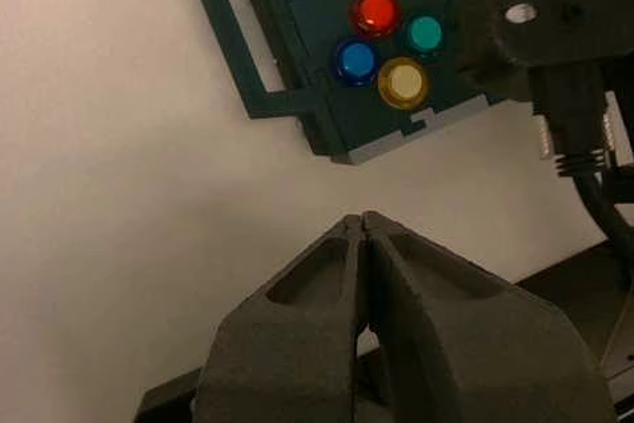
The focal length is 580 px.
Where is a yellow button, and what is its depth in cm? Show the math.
Location: (402, 78)
Edge pixels: (377, 83), (428, 83)
Size in pixels = 428 - 377 = 51 px
Actual size ≈ 3.3 cm
Depth = focal length · actual size / size in pixels = 580 · 3.3 / 51 = 37.5 cm
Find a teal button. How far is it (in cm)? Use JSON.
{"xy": [426, 31], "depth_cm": 36.0}
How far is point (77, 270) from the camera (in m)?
0.410
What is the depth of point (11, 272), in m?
0.402
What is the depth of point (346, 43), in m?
0.355
